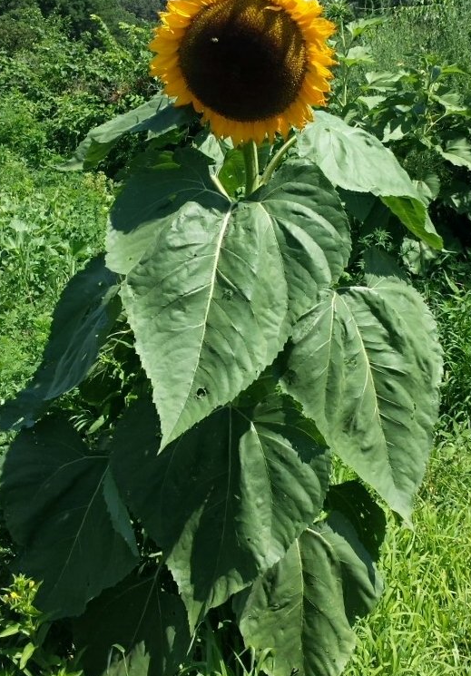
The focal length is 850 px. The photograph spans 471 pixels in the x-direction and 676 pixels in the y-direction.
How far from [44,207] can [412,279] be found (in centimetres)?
329

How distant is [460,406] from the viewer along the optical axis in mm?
3506

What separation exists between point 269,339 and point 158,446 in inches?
17.0

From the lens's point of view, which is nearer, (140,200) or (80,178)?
(140,200)

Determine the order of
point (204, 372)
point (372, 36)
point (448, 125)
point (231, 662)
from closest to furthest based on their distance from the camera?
point (204, 372), point (231, 662), point (448, 125), point (372, 36)

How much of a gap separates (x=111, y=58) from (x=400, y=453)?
34.9 ft

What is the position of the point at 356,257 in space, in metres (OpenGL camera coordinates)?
(0.62, 0.41, -4.32)

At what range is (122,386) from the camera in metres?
2.52

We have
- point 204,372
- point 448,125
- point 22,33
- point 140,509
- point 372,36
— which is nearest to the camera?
point 204,372

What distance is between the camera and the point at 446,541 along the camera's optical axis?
8.60 feet

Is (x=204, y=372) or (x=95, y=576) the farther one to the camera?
(x=95, y=576)

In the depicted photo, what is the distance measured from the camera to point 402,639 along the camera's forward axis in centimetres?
223

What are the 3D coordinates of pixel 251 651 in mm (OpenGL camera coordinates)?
(41, -790, -2147)

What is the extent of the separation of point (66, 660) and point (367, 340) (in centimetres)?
106

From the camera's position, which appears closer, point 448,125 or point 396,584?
point 396,584

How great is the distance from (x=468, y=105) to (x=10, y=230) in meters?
2.94

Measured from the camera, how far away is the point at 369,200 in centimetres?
220

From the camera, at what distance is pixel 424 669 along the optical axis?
2200 millimetres

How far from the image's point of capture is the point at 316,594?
7.03 ft

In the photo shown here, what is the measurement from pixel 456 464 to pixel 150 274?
1804 mm

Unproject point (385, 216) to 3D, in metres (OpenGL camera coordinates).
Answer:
(0.69, 0.56, -3.90)

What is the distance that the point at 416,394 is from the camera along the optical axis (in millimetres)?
1996

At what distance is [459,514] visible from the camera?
9.02 feet
